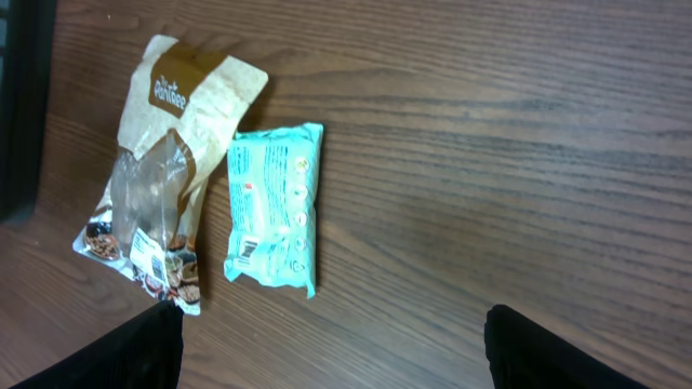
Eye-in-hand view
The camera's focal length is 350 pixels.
Query: Say the gripper slides left. Does it end up farther from the green packet? Return JSON.
Result: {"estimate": false}
Query: Can you tell me which way the gripper should slide sideways to avoid the brown Pantree pouch? Return JSON.
Result: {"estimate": "right"}
Query: Should the gripper move down or up in the image if it needs to back off from the brown Pantree pouch? Return JSON.
Result: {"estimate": "down"}
Query: In the camera view, which way is the green packet from the white label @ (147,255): left or right? Return JSON.
Result: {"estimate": "right"}
Query: is the green packet down or up from the white label in the frame
Return JSON.
Result: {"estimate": "up"}
